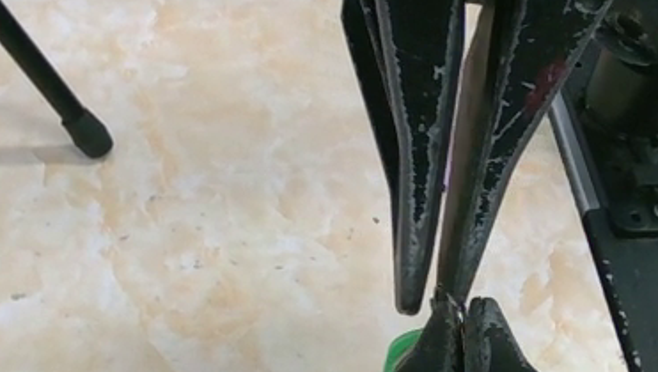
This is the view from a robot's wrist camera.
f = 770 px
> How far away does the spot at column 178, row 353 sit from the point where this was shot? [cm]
The camera is separated from the spot at column 178, row 353 by 38 cm.
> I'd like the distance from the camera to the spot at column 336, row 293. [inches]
In this image, the depth of the spot at column 336, row 293 is roughly 16 in.
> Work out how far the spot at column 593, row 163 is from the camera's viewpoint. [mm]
The depth of the spot at column 593, row 163 is 469 mm.
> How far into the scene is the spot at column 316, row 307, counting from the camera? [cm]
Measured from the camera, the spot at column 316, row 307 is 40 cm away.
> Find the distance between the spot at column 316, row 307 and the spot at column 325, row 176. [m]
A straight line from the spot at column 316, row 307 to the spot at column 325, row 176 would be 0.09 m long.
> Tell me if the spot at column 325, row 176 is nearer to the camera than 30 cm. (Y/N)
N
